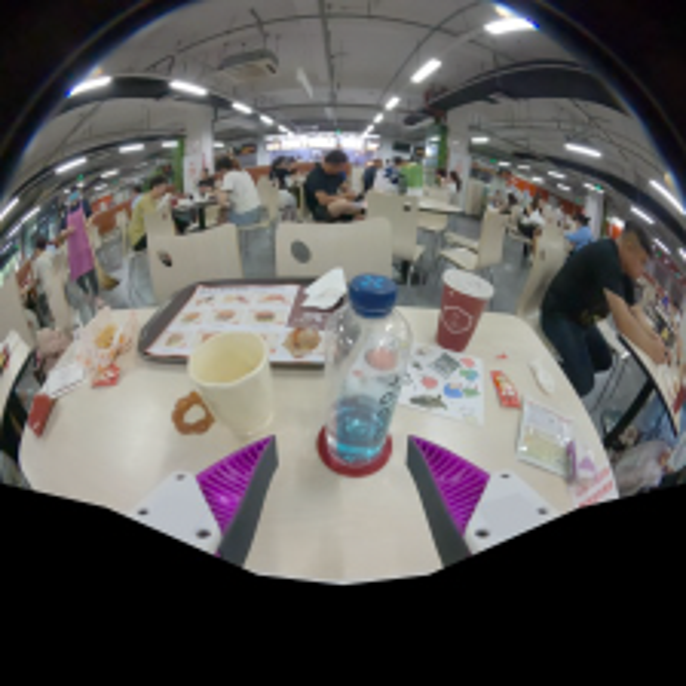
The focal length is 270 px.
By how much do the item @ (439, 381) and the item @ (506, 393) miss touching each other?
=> 1.5 centimetres
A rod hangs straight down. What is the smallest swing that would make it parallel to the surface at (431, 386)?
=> 89°
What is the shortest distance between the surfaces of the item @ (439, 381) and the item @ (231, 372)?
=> 17.4 centimetres
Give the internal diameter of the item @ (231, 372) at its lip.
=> 8.3 centimetres
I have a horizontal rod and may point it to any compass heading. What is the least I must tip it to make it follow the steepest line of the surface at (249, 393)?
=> 86°
